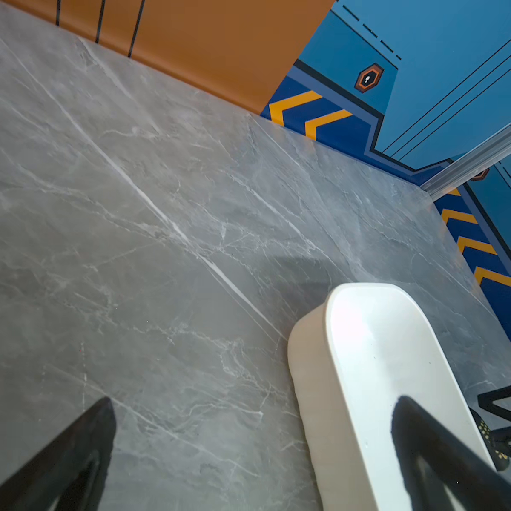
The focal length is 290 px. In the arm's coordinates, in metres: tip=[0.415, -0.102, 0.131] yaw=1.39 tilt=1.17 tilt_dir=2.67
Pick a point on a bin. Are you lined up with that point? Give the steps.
Bin: pixel (379, 354)
Spot straight below the gripper: (148, 442)
Offset right in the picture ≈ 0.246 m
Offset up in the picture ≈ 0.087 m
Picture right, in the arm's axes = (cos(yaw), sin(yaw)) = (cos(1.39), sin(1.39)) = (0.180, 0.984)
Picture up, in the arm's axes = (-sin(yaw), cos(yaw)) = (-0.984, 0.180)
Move = offset right · picture right + offset up · picture up = 0.246 · (0.180, 0.984) + 0.087 · (-0.984, 0.180) = (-0.041, 0.258) m
Goal = tip + move = (0.415, -0.102) + (-0.041, 0.258) = (0.374, 0.156) m
Distance to move = √((-0.041)² + 0.258²) = 0.261 m
Lined up (within 0.02 m)? 0.261 ≥ 0.02, so no
